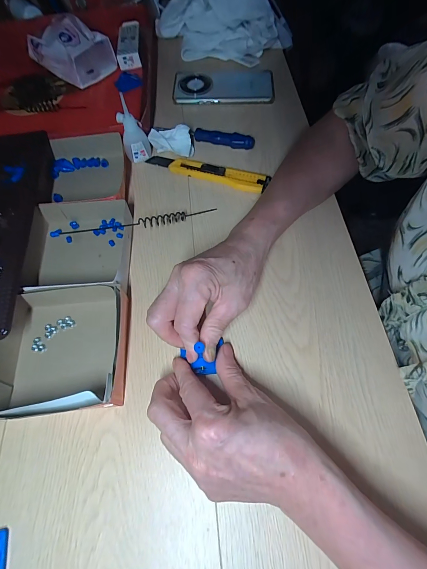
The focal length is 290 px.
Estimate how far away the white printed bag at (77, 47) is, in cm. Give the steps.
Edge pixels: (30, 35), (101, 80)
Real size across the view ≈ 14.4 cm
Size in the image = sqrt((101 - 30)^2 + (80 - 35)^2) = 84 px
Depth = focal length * real size / size in the image = 290 * 14.4 / 84 = 49.7 cm
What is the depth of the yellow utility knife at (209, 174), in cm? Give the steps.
Edge pixels: (146, 160), (267, 185)
Real size across the view ≈ 17.4 cm
Size in the image = sqrt((267 - 146)^2 + (185 - 160)^2) = 124 px
Depth = focal length * real size / size in the image = 290 * 17.4 / 124 = 40.7 cm
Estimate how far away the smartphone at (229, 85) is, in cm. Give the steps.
Edge pixels: (173, 89), (273, 85)
Real size across the view ≈ 17.0 cm
Size in the image = sqrt((273 - 173)^2 + (89 - 85)^2) = 100 px
Depth = focal length * real size / size in the image = 290 * 17.0 / 100 = 49.3 cm
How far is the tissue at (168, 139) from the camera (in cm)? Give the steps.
Edge pixels: (148, 140), (192, 140)
Real size across the view ≈ 6.3 cm
Size in the image = 192 - 148 = 44 px
Depth = focal length * real size / size in the image = 290 * 6.3 / 44 = 41.5 cm
